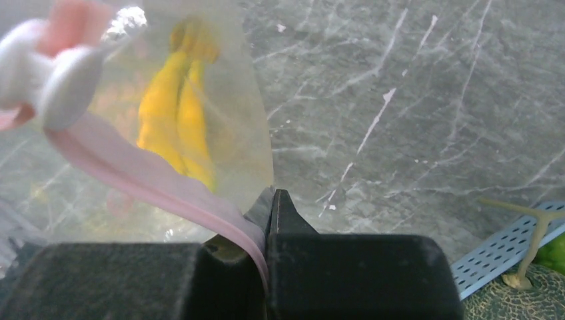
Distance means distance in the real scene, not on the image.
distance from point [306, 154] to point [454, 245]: 21.3 centimetres.
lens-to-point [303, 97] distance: 39.4 centimetres.
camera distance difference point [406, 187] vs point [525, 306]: 12.1 centimetres.
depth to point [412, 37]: 38.3 centimetres.
